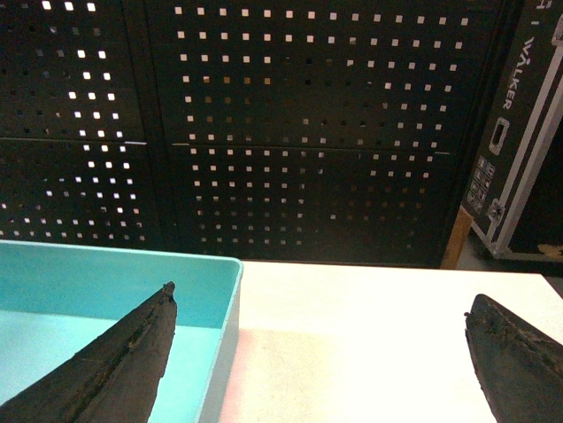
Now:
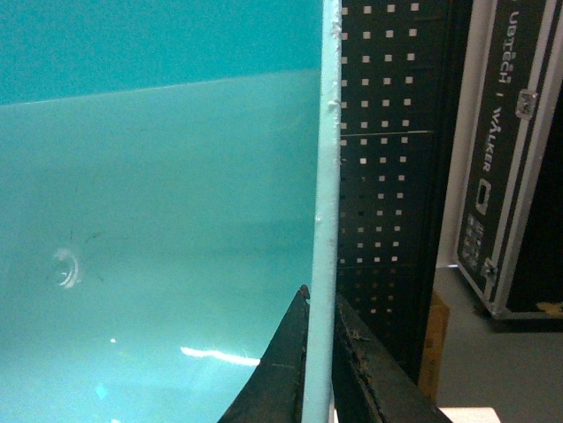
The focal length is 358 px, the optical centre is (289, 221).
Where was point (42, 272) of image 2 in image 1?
out of view
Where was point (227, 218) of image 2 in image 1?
out of view
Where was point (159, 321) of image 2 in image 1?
out of view
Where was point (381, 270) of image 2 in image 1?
[417, 158]
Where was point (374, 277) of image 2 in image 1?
[409, 165]
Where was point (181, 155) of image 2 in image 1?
out of view
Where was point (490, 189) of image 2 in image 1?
[508, 127]
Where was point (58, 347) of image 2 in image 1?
out of view
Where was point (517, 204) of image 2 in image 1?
[536, 140]
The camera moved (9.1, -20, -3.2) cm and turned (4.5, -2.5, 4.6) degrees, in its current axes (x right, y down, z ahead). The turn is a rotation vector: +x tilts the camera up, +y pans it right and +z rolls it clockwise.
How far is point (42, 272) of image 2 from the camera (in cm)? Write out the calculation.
Same point in image 1: out of view, so can't triangulate
Estimated depth ≈ 19.0 cm
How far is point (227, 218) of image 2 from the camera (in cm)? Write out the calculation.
Same point in image 1: out of view, so can't triangulate
Estimated depth ≈ 18.0 cm
